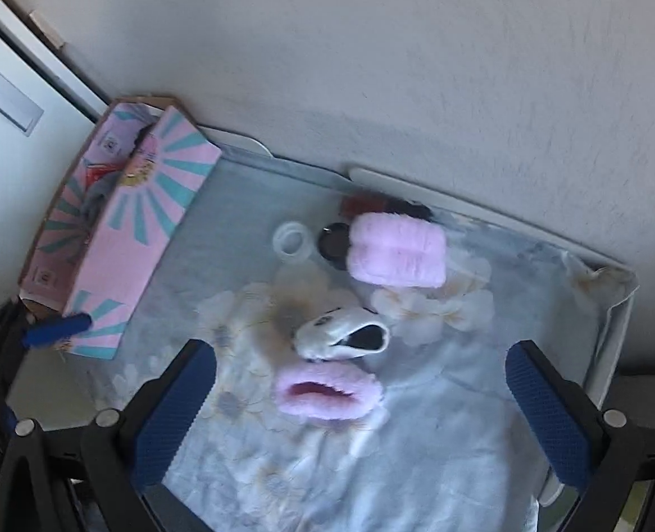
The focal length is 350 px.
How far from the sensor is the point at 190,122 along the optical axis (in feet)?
1.17

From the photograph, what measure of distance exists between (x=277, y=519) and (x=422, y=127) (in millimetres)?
359

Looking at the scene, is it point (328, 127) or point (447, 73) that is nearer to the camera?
point (447, 73)

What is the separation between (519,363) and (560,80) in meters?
0.12

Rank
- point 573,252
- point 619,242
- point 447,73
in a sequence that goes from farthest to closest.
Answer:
point 573,252, point 619,242, point 447,73

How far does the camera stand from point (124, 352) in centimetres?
37.5

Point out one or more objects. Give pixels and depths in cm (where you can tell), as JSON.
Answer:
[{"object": "flowered cloth", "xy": [415, 453], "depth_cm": 25.1}, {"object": "wall", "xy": [415, 32], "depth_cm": 13.2}, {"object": "clear ring", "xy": [291, 241]}, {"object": "white-and-black scrunchie", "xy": [345, 338], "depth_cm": 25.5}]

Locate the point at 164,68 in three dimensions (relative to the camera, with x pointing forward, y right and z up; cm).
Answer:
(28.3, -17.2, 19.5)

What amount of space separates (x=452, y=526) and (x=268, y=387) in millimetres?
210

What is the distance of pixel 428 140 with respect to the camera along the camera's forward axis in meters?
0.22

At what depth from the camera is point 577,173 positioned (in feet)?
0.52

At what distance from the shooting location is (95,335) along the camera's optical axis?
13.54 inches

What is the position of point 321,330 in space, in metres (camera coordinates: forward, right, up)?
(0.258, -0.005, -0.048)

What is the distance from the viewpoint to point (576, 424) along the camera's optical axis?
0.191ft

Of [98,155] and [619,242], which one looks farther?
[98,155]

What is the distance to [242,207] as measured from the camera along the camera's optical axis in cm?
37.5

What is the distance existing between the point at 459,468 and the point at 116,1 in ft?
1.62

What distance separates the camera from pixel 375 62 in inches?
6.60
